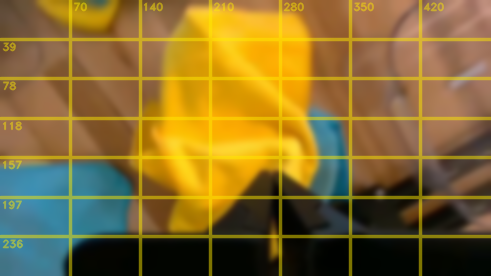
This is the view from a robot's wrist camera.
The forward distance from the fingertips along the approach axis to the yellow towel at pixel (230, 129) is 0.09 m.
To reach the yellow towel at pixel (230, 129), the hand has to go left.
